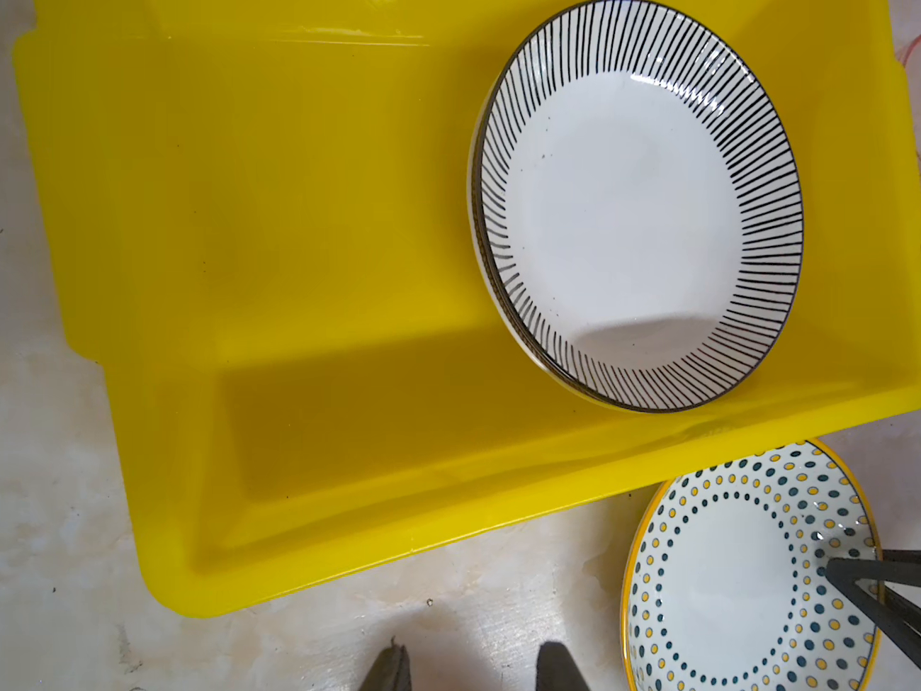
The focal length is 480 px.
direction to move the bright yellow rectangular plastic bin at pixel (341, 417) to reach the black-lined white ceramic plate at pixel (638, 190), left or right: right
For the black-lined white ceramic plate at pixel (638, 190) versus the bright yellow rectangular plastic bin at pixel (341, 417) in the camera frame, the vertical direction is up.
